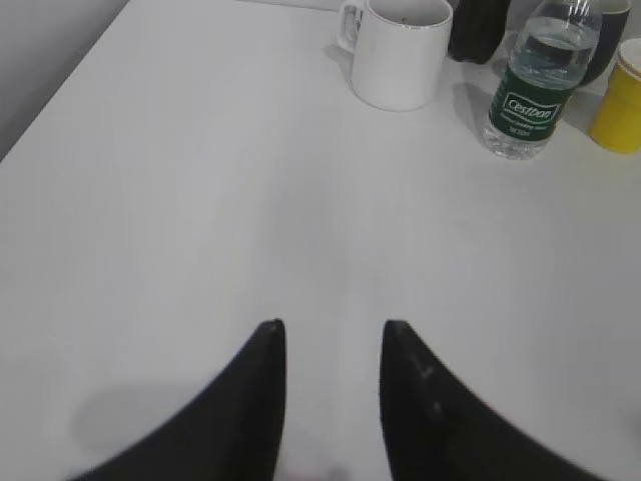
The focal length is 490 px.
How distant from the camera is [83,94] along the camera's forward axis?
476 mm

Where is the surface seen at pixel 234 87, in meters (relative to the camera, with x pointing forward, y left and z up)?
(0.499, 0.087, 0.136)

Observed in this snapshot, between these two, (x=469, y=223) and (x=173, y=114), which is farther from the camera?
(x=173, y=114)

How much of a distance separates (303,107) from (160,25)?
8.68 inches

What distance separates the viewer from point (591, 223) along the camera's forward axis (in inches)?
15.84

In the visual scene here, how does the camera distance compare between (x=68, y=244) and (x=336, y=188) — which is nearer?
(x=68, y=244)

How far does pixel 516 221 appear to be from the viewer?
0.399m

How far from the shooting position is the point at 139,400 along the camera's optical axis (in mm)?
286

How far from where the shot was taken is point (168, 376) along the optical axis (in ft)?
0.973

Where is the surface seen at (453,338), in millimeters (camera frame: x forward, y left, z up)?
(325, -87, -76)

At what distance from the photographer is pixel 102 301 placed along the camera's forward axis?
0.328 m

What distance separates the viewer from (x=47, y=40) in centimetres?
54.8

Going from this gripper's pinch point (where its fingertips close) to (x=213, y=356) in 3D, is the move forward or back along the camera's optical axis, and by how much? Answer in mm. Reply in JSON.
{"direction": "forward", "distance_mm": 186}

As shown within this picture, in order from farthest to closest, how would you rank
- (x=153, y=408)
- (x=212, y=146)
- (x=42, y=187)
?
(x=212, y=146), (x=42, y=187), (x=153, y=408)

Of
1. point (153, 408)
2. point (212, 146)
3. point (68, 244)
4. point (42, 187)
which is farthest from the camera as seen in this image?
point (212, 146)

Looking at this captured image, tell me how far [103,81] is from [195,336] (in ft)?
1.009

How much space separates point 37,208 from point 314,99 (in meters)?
0.265

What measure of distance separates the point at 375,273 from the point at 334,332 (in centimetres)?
5.8

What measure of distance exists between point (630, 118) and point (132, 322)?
442 millimetres

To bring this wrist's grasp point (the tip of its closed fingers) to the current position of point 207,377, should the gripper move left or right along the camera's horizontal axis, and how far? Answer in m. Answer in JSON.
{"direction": "left", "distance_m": 0.070}

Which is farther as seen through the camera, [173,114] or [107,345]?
[173,114]

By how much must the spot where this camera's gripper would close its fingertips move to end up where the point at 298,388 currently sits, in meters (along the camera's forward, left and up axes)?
(0.176, 0.015, -0.067)

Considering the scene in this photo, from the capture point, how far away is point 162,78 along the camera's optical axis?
1.647 feet

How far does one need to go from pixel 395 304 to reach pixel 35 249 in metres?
0.256

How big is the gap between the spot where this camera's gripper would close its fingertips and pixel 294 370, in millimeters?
193

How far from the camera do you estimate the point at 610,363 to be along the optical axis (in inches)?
12.61

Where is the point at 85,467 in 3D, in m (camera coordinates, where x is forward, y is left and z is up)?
(0.261, 0.123, -0.128)
